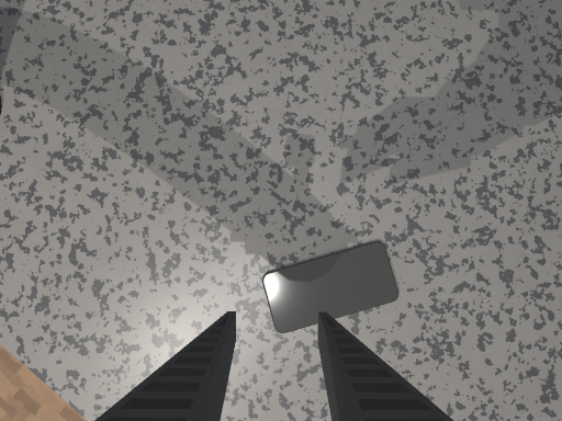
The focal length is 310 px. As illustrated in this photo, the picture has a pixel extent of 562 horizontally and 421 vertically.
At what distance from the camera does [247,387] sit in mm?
352

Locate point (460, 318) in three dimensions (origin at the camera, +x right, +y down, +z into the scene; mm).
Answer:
(210, 127, 359)

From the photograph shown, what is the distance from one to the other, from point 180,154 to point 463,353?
0.408 m

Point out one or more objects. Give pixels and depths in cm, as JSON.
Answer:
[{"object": "phone", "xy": [329, 286], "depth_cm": 35.2}]

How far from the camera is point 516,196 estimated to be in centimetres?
36.8

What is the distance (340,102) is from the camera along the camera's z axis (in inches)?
14.71

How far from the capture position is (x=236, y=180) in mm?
367

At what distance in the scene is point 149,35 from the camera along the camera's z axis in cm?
37.7

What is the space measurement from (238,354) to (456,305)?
0.855 ft

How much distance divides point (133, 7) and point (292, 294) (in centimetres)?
40.1

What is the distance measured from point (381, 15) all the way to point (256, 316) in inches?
15.66

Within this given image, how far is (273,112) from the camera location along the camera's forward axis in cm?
37.2

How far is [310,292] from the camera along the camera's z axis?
1.152 ft

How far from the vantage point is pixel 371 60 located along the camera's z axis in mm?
377

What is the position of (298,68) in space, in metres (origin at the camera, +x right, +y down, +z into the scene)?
(0.021, -0.175, 0.376)
